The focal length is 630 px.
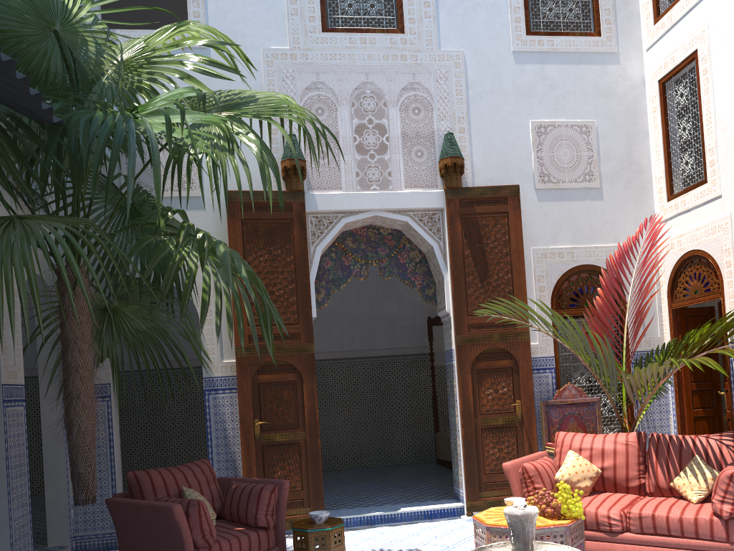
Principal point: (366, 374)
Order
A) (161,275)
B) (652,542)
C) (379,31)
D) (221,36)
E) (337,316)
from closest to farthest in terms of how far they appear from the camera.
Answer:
(652,542)
(221,36)
(161,275)
(379,31)
(337,316)

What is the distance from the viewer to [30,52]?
302 centimetres

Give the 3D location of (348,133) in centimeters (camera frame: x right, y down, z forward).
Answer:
(-14, -184, 479)

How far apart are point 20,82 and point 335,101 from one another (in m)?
3.04

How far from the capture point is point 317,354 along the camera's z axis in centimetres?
748

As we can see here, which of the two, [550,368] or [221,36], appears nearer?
[221,36]

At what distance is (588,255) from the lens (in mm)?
5033

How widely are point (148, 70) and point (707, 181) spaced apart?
3.79m

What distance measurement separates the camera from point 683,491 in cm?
336

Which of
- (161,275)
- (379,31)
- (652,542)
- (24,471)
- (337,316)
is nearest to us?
(652,542)

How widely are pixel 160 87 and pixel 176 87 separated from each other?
8 centimetres

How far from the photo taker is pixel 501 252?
482cm

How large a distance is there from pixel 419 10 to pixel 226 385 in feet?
10.7

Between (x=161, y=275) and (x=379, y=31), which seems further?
(x=379, y=31)

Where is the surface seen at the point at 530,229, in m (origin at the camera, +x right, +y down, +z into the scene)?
(1.29, -1.15, 4.98)

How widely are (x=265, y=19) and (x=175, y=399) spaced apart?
4.14 metres

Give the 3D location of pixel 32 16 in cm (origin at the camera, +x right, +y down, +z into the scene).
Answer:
(-152, -163, 285)

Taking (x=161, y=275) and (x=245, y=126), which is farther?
(x=161, y=275)

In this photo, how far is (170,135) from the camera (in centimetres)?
258

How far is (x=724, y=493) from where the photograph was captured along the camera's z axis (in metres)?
3.03

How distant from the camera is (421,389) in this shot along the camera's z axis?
7.64 m

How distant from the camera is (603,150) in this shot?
16.7ft

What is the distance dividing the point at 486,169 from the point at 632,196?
1.24m
